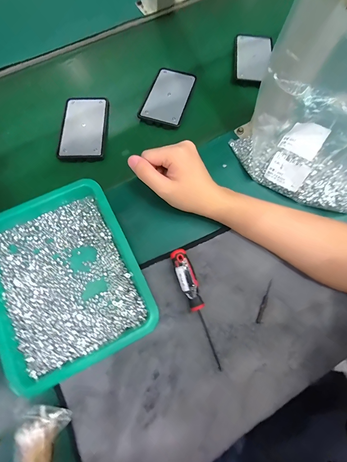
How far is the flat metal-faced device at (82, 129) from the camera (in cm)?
40.3
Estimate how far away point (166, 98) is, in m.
0.42
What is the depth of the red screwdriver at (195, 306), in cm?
31.4
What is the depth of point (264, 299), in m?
0.32
